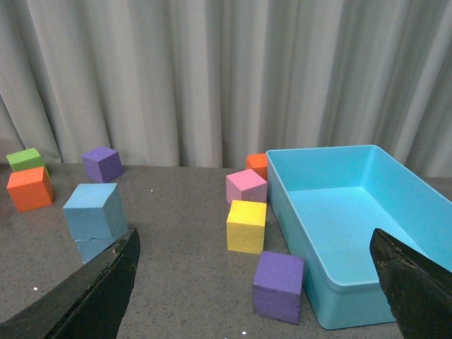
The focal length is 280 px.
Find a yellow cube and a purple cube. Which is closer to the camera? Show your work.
Yellow cube: pixel (245, 224), depth ≈ 43.3 cm
Purple cube: pixel (278, 278), depth ≈ 34.8 cm
Compare the depths: 34.8 < 43.3
Closer to the camera: purple cube
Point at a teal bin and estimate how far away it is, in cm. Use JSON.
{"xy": [332, 194], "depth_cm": 61.0}
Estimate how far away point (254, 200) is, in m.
0.539
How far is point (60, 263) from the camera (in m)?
0.450
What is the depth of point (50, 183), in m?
0.610
